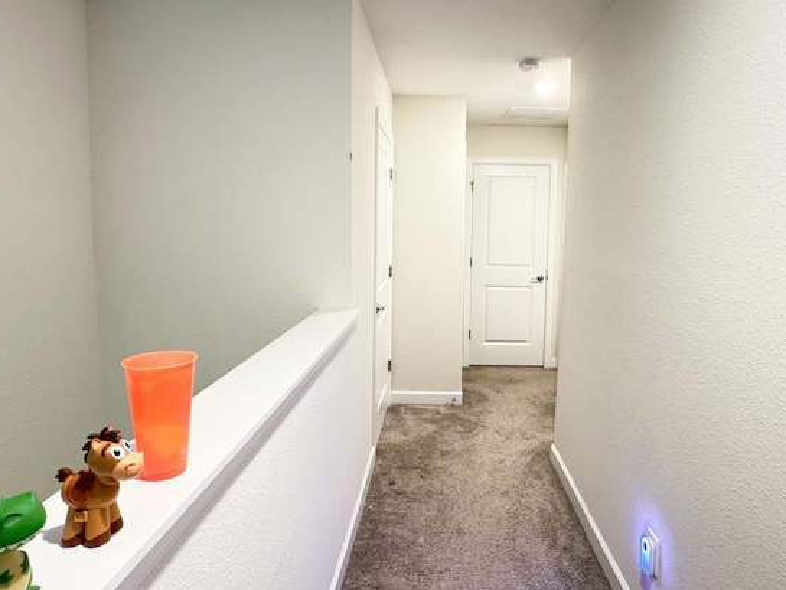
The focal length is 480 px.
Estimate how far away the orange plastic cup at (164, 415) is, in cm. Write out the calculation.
Opposite edges: (157, 350), (178, 475)
Actual size ~ 18.3 cm
Size in the image = sqrt((178 - 157)**2 + (475 - 350)**2) = 127 px
Depth = focal length * actual size / size in the image = 480 * 18.3 / 127 = 69.2 cm
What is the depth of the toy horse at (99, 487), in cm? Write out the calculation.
Opposite edges: (112, 426), (70, 548)
Actual size ~ 14.9 cm
Size in the image = sqrt((112 - 70)**2 + (548 - 426)**2) = 129 px
Depth = focal length * actual size / size in the image = 480 * 14.9 / 129 = 55.4 cm
